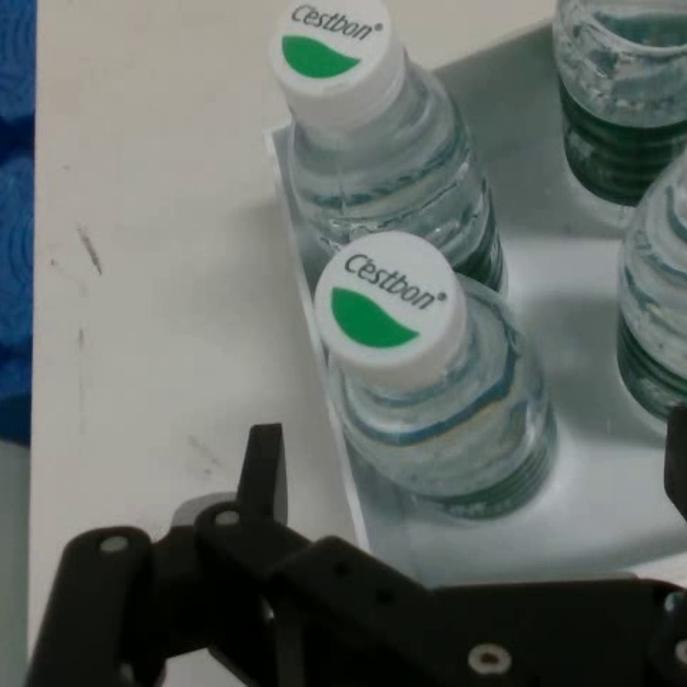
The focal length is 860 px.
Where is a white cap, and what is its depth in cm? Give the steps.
Position in the image: (338, 60)
Opposite edges: (272, 65), (404, 65)
Size in the image = 404 − 272 = 132 px
Real size ≈ 3.3 cm
Depth = focal length × real size ÷ size in the image = 860 × 3.3 ÷ 132 = 21.5 cm
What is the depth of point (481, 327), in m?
0.22
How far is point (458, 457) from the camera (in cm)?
23.1
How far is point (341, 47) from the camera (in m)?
0.21
